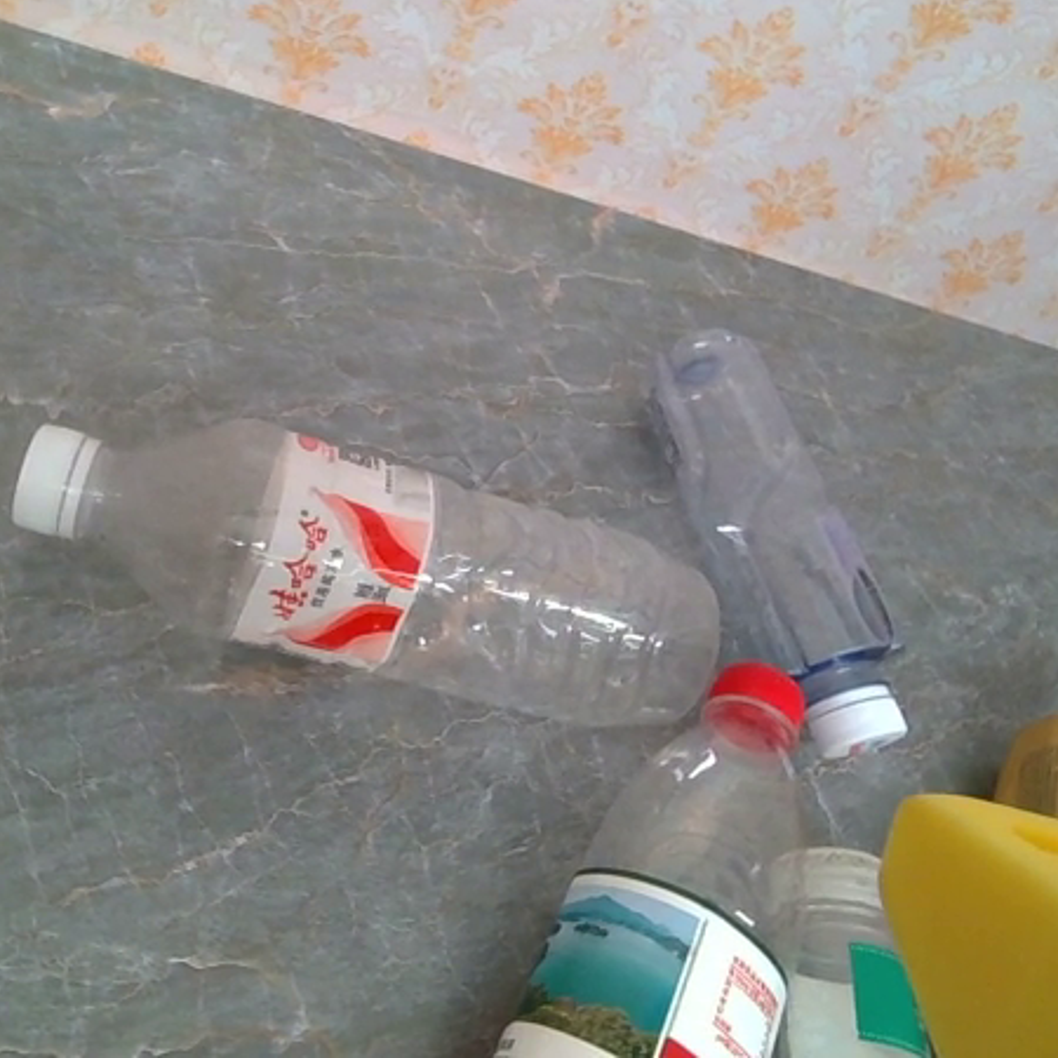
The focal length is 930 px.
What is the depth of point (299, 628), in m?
0.28
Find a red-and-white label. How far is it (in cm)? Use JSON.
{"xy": [332, 598], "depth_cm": 27.0}
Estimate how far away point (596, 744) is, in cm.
33.5
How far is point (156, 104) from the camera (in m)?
0.44
